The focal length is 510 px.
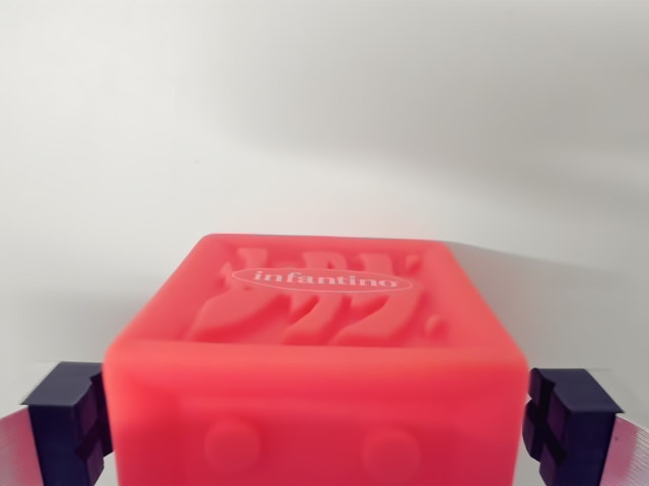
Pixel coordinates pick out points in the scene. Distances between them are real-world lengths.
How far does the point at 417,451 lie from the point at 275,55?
0.076 metres

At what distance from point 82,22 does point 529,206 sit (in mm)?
97

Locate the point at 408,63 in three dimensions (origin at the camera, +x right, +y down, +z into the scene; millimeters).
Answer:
(15, -36, 101)

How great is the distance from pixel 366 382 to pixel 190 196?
61 millimetres

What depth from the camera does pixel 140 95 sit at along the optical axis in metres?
0.103

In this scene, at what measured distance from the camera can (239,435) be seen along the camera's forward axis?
69 millimetres

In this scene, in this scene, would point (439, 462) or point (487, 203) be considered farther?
point (487, 203)

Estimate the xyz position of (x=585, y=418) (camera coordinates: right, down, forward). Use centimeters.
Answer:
(4.2, 2.9, 8.7)

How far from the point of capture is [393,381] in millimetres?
68

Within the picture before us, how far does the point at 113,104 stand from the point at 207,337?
57mm

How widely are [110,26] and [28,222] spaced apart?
4.5cm

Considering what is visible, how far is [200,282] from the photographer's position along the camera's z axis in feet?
0.294

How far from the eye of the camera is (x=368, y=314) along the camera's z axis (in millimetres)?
84

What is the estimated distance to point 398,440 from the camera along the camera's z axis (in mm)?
70

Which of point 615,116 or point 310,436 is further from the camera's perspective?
point 615,116

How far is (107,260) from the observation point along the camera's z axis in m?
0.113

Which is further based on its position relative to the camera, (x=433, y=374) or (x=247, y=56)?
(x=247, y=56)

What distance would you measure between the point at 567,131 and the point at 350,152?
0.044 metres

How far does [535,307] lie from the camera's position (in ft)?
0.381

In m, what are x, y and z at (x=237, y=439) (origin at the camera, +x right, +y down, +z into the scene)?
(-0.013, 0.026, 0.069)

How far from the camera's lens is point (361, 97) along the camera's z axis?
0.339 feet
